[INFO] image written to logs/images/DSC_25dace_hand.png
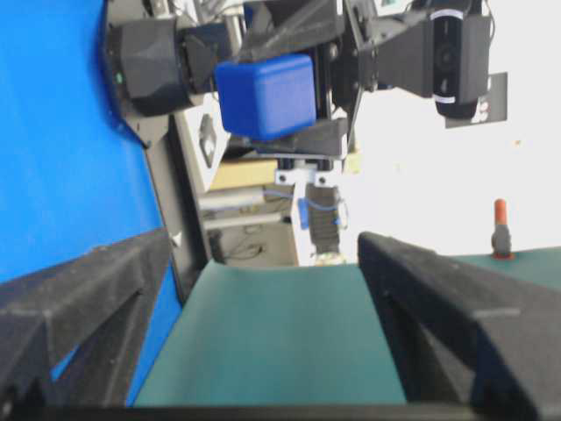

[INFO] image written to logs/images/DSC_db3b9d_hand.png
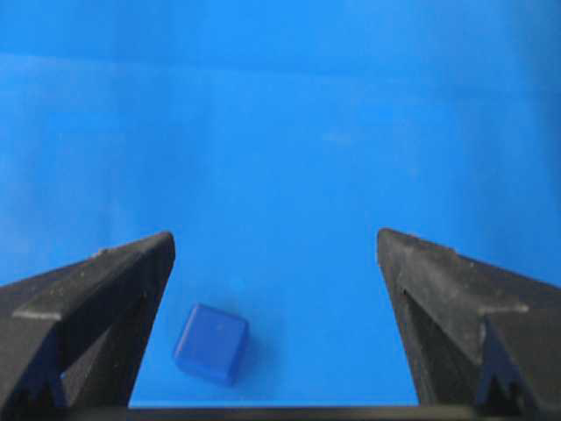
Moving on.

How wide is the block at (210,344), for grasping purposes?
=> 1.8 in
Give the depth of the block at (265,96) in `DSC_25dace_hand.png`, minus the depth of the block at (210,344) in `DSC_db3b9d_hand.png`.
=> -3.1 in
